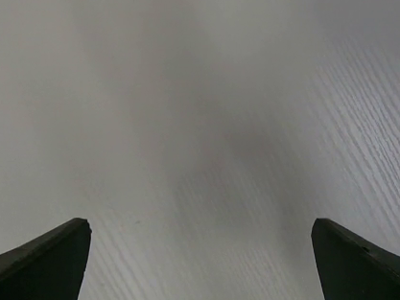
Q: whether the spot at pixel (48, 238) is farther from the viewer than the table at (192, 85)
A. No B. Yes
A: A
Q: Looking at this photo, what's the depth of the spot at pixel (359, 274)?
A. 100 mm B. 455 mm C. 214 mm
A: A
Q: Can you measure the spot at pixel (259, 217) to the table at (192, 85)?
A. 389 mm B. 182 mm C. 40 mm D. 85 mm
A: D
